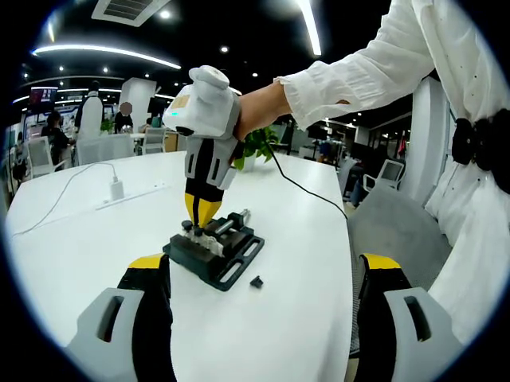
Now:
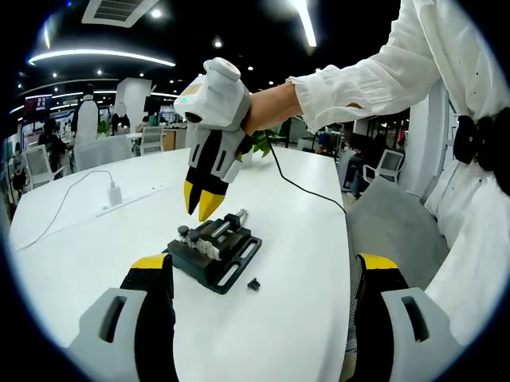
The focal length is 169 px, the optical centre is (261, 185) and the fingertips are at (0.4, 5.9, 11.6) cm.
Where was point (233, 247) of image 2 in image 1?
[236, 246]
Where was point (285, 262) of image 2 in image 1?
[288, 261]
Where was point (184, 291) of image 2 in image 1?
[185, 287]
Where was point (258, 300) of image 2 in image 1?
[260, 298]
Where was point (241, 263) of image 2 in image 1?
[244, 261]
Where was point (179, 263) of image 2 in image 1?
[181, 259]
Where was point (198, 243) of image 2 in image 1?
[202, 238]
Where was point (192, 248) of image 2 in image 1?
[195, 243]
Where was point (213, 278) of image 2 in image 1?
[216, 274]
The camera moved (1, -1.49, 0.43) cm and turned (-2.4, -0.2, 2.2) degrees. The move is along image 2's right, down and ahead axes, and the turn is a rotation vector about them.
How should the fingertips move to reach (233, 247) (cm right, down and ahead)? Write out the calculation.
In image 1: (236, 246)
Lens distortion: small
Corrected for the turn = (236, 246) rotated by (2.4, 0.2, -2.2) degrees = (239, 239)
Disparity in y = 239 − 247 = -8 px, too small to triangulate
Estimated depth ≈ 27.2 cm
Right of the camera ≈ -4.7 cm
Down from the camera ≈ 10.7 cm
From the fingertips = (right, down, depth) − fingertips = (-4.7, 10.7, 27.2) − (0.4, 5.9, 11.6) = (-5.1, 4.8, 15.6) cm
Between the fingers? no
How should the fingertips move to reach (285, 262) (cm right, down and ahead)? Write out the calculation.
In image 1: (288, 261)
Lens distortion: small
Corrected for the turn = (288, 261) rotated by (2.4, 0.2, -2.2) degrees = (291, 252)
Disparity in y = 252 − 262 = -10 px
Pixels from centre = 252 − 185 = 67 px
Depth = (focal length × move down − pixels from centre × move ahead) ÷ disparity = (169 × (-1.49) − 67 × 0.43) ÷ (-10) = (-251.81 − 28.81) ÷ (-10) = -280.62 ÷ (-10) = 28.1 cm
Right of the camera ≈ 4.4 cm
Down from the camera ≈ 14.0 cm
From the fingertips = (right, down, depth) − fingertips = (4.4, 14.0, 28.1) − (0.4, 5.9, 11.6) = (4.0, 8.1, 16.5) cm
Between the fingers? no
